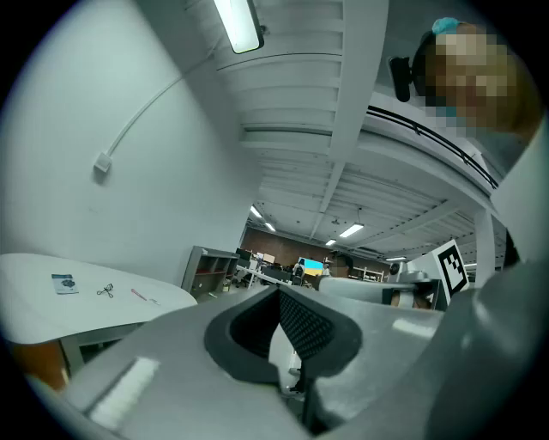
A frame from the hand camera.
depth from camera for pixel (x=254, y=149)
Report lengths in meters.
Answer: 1.75 m
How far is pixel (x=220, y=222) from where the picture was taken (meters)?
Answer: 1.53 m
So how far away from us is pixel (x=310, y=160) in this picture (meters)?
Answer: 1.66 m
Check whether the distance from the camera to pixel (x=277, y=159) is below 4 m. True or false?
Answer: true
